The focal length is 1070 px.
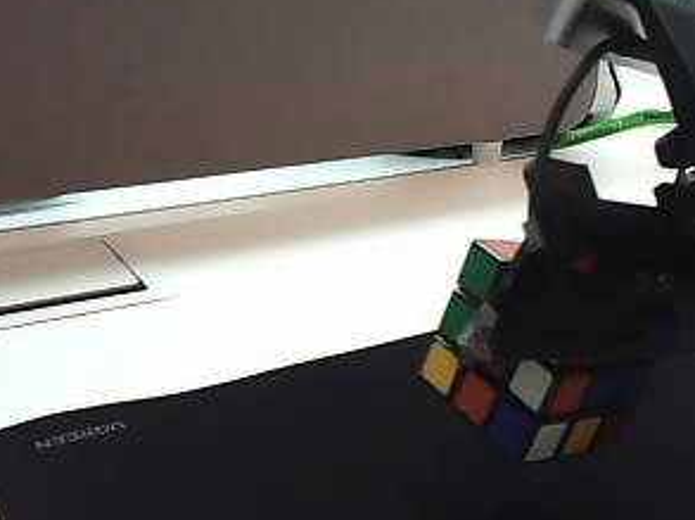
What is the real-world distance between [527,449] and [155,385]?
22.6 centimetres

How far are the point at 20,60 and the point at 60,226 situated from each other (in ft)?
0.35

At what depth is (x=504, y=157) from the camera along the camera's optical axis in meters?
0.89

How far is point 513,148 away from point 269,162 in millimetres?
227

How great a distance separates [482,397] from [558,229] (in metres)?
0.09

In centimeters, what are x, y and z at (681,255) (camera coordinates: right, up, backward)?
(9.8, 0.2, -30.9)

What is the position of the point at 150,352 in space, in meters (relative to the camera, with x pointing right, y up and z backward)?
(-0.098, -0.047, -0.562)

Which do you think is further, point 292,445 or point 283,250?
point 283,250

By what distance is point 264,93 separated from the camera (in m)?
0.78

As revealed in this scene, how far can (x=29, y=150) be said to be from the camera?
2.371 feet

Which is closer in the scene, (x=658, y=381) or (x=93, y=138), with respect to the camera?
(x=658, y=381)

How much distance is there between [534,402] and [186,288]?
327 mm

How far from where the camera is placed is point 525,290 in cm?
33.5

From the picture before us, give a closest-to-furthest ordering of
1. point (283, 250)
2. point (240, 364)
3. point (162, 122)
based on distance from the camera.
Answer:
point (240, 364), point (283, 250), point (162, 122)

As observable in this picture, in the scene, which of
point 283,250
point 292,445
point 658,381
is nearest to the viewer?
point 292,445

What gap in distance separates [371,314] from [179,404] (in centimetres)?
13.8

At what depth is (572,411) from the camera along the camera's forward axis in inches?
14.24

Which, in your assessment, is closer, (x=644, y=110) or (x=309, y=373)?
(x=309, y=373)

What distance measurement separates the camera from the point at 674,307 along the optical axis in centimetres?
32.8

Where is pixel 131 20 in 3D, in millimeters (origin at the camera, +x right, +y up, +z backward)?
(-132, 149, -720)

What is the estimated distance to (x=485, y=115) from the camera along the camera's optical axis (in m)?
0.86

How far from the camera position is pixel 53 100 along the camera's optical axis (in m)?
0.72

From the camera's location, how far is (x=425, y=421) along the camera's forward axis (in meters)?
0.48
